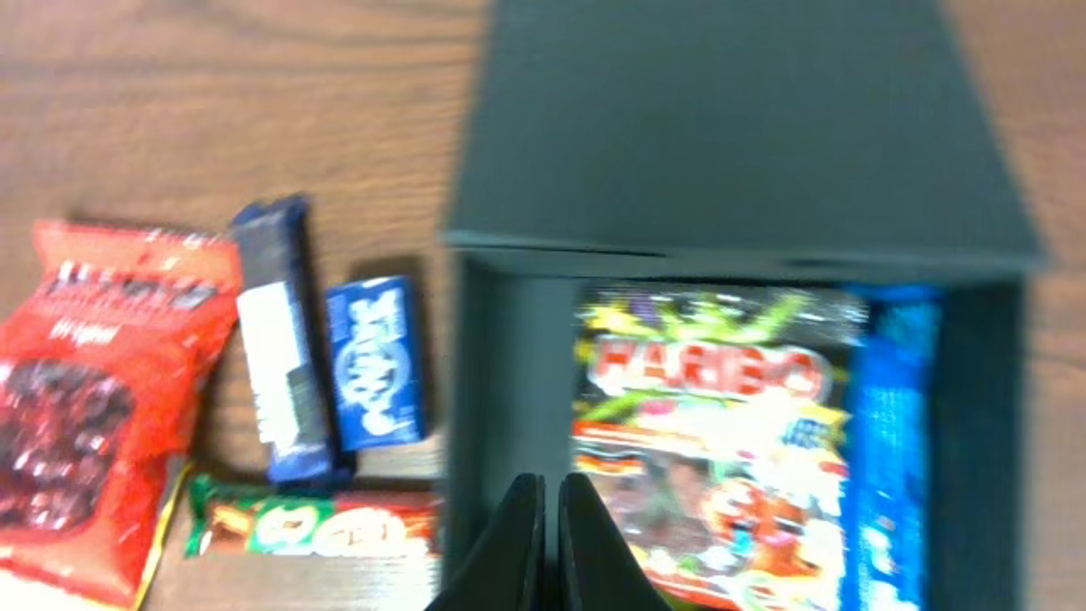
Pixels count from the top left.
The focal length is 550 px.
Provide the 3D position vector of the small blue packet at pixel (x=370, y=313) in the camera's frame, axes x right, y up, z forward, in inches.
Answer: [-3.2, -0.1, 10.0]
